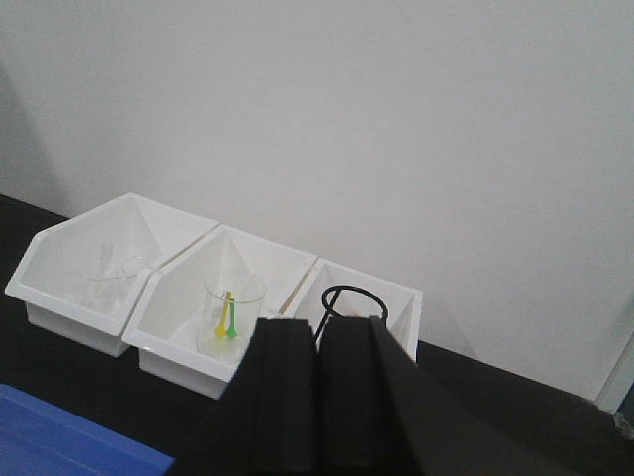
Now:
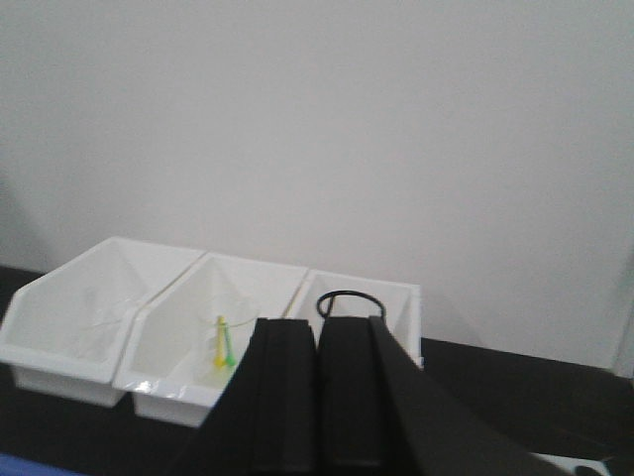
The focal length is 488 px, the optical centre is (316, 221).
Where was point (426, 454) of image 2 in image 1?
on the gripper
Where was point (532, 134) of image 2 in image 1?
[561, 162]
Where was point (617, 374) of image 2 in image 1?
[600, 407]
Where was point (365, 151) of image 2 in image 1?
[392, 151]
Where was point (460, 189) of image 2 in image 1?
[479, 204]
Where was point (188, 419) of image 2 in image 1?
[186, 381]
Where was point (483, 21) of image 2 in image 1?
[534, 42]
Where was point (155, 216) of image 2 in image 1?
[175, 180]
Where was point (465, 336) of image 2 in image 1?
[458, 345]
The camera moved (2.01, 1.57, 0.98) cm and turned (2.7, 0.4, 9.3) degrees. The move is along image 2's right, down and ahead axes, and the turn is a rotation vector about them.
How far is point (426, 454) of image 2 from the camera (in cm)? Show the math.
Same point in image 1: it moves with the camera, so can't triangulate
Depth ≈ 6.5 cm
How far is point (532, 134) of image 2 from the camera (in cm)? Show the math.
Same point in image 1: (561, 162)
Lens distortion: small
Without the rotation = (561, 162) rotated by (-2.7, -0.4, -9.3) degrees = (544, 147)
Disparity in y = 147 − 134 = 13 px
Pixels from centre = 147 − 221 = -74 px
Depth = (focal length × move down − pixels from centre × move ahead) ÷ disparity = (488 × 1.57 − (-74) × 0.98) ÷ 13 = (766.16 − (-72.52)) ÷ 13 = 838.68 ÷ 13 = 64.5 cm
